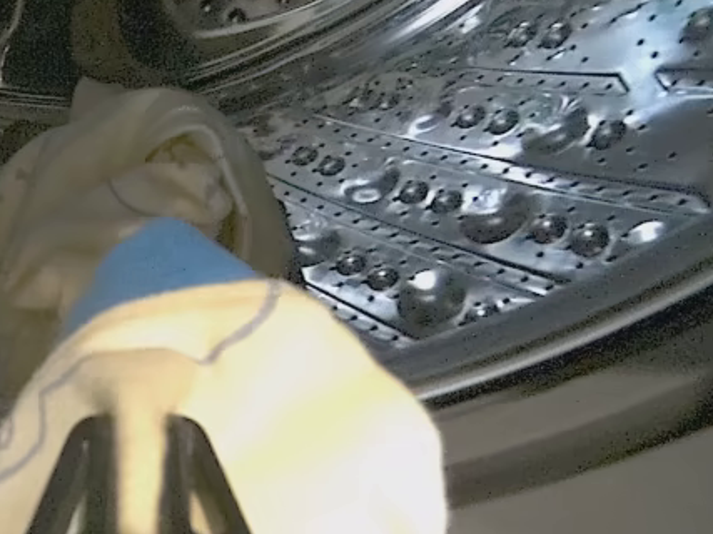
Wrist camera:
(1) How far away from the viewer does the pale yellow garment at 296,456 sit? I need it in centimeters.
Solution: Approx. 10 cm
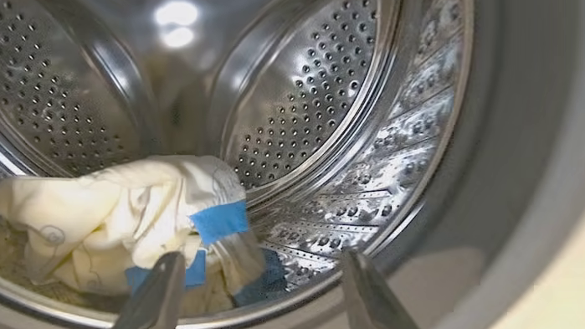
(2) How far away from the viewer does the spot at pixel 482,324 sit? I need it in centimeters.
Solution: Approx. 18 cm
